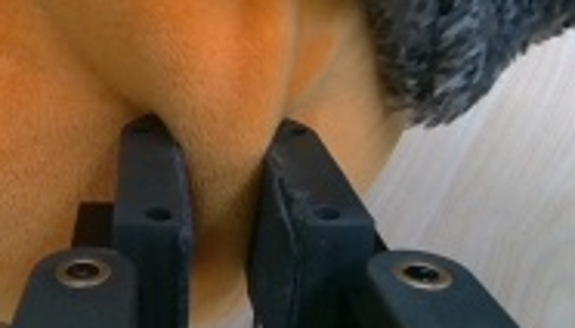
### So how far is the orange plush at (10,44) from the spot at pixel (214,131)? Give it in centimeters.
About 3.2 cm.

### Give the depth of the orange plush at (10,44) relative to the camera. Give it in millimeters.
About 91 mm.

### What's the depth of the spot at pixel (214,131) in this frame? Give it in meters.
About 0.091 m.

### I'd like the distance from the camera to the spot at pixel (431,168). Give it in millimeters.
About 260 mm.

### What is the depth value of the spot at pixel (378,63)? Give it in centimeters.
About 10.1 cm.

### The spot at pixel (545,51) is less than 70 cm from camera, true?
Yes.

